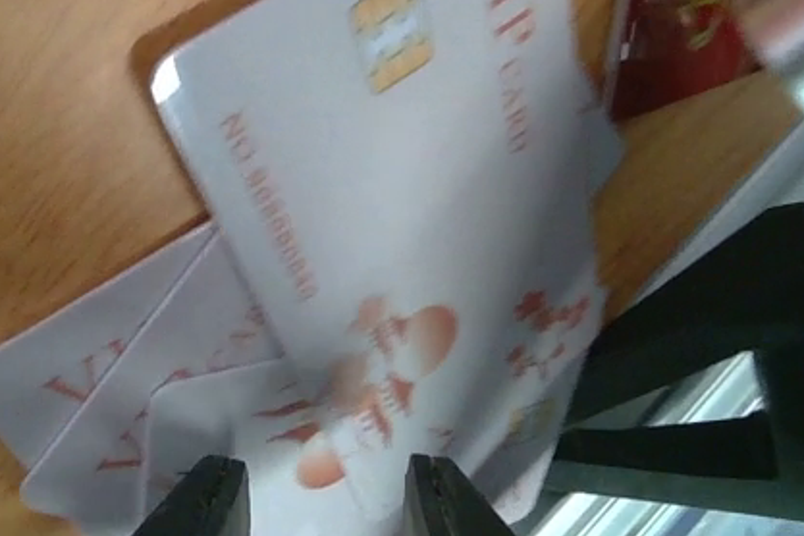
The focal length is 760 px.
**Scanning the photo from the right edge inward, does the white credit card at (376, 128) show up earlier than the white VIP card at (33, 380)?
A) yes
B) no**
A

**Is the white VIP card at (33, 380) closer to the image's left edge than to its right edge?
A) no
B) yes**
B

